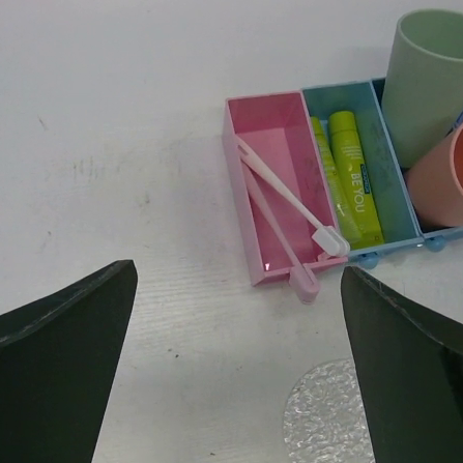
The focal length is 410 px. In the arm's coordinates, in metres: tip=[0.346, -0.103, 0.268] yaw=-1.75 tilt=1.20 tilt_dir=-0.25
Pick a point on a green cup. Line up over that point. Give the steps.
Green cup: at (450, 63)
Spot straight below the gripper: (201, 323)
Error right in the image ≈ 0.173 m
Error up in the image ≈ 0.186 m
Image right, in the arm's axes = (cos(yaw), sin(yaw)) = (cos(-1.75), sin(-1.75)) = (-0.178, -0.984)
Image up, in the arm's axes = (-sin(yaw), cos(yaw)) = (0.984, -0.178)
Move = error right × image right + error up × image up = 0.173 × (-0.178, -0.984) + 0.186 × (0.984, -0.178) = (0.152, -0.203) m
Target = tip + move = (0.346, -0.103) + (0.152, -0.203) = (0.498, -0.306) m
Length of the move = √(0.152² + (-0.203)²) = 0.254 m
Lined up to begin with (within 0.02 m)? 0.254 ≥ 0.02, so no
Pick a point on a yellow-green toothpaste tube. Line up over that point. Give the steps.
Yellow-green toothpaste tube: at (346, 143)
Spot straight below the gripper: (201, 323)
Error right in the image ≈ 0.139 m
Error up in the image ≈ 0.183 m
Image right, in the arm's axes = (cos(yaw), sin(yaw)) = (cos(-1.75), sin(-1.75)) = (-0.178, -0.984)
Image up, in the arm's axes = (-sin(yaw), cos(yaw)) = (0.984, -0.178)
Move = error right × image right + error up × image up = 0.139 × (-0.178, -0.984) + 0.183 × (0.984, -0.178) = (0.155, -0.169) m
Target = tip + move = (0.346, -0.103) + (0.155, -0.169) = (0.501, -0.272) m
Length of the move = √(0.155² + (-0.169)²) = 0.229 m
Lined up to begin with (within 0.02 m)? 0.229 ≥ 0.02, so no
